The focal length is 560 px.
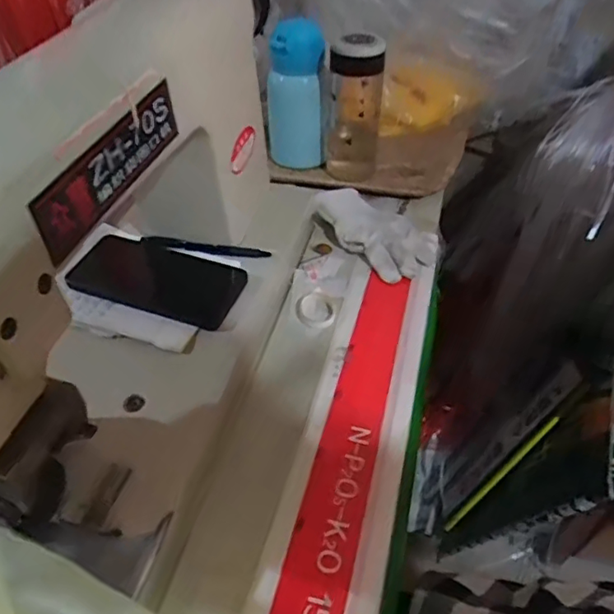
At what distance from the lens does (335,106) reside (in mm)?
707

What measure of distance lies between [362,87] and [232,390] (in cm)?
45.0

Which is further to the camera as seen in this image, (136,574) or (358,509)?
(358,509)

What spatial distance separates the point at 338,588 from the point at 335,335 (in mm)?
246

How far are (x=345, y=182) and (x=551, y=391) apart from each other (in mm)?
561

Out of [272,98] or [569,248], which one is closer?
[272,98]

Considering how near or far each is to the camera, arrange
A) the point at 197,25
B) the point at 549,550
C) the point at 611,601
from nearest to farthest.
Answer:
the point at 611,601 → the point at 197,25 → the point at 549,550

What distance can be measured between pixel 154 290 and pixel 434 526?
874mm

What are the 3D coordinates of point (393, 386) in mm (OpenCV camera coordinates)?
(83, 76, 541)

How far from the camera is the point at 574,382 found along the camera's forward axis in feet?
3.212

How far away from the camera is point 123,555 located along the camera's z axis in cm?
37.6

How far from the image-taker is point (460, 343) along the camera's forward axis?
1177 mm

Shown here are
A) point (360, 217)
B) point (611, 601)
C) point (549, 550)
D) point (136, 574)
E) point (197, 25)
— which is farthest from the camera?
point (549, 550)

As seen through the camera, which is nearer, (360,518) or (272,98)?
(360,518)

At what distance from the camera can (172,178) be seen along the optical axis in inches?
21.98

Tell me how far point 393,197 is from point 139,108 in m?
0.426

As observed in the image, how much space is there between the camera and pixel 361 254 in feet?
2.179

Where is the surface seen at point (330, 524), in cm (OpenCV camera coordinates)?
(1.8, 17.1, 44.3)

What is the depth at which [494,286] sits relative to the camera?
3.425ft

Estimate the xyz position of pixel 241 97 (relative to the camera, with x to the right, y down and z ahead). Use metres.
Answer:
(-0.070, -0.224, 0.602)

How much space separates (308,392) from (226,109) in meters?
0.313

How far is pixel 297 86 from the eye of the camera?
71.3 cm

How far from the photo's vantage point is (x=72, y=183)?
13.11 inches
